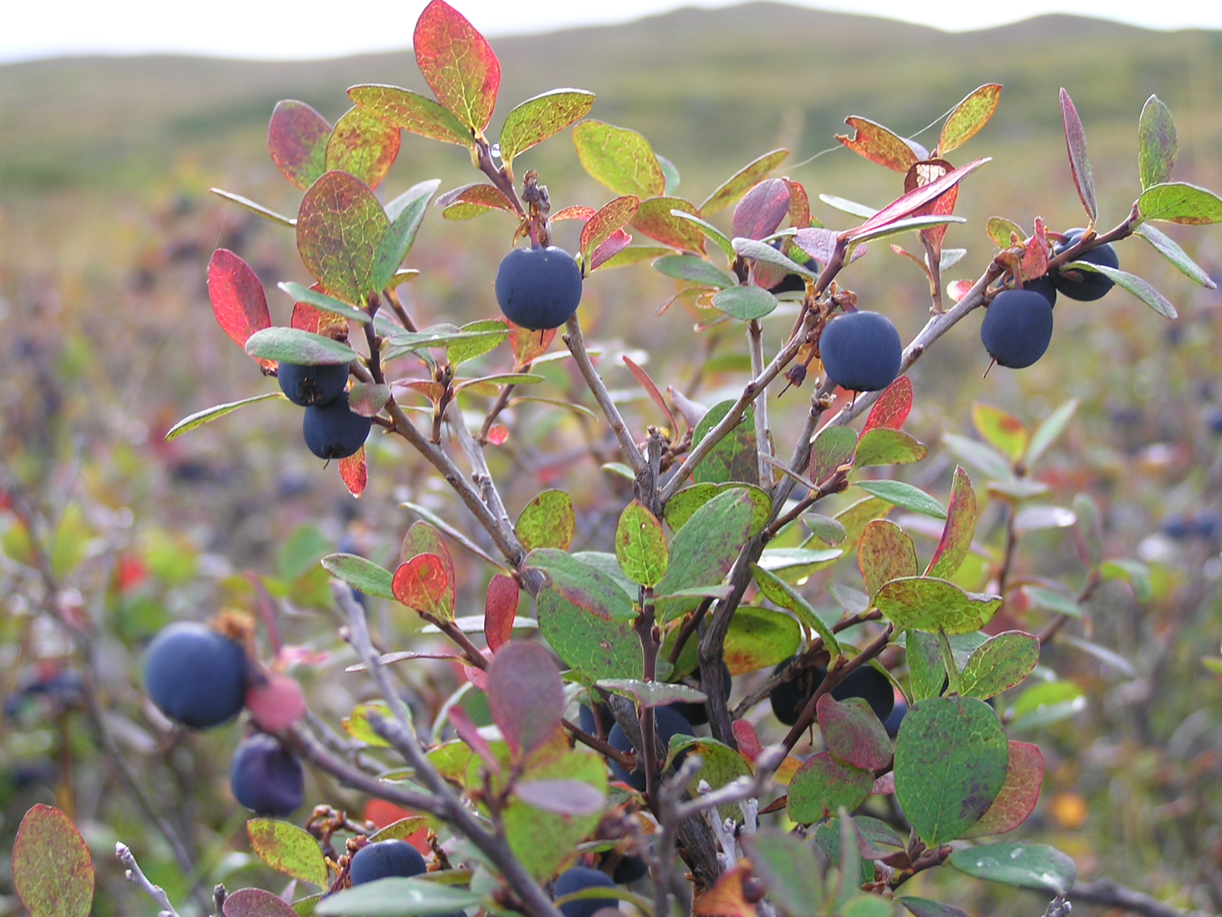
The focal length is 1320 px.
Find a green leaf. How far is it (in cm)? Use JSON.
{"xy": [950, 766], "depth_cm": 12.9}
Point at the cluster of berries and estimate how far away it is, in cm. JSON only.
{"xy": [325, 409], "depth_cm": 13.4}
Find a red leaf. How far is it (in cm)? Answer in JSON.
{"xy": [1078, 156], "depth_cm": 13.8}
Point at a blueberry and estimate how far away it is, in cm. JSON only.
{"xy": [196, 675], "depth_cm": 11.7}
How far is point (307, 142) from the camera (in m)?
0.152
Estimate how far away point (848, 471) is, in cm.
14.0
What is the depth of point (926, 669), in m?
0.135
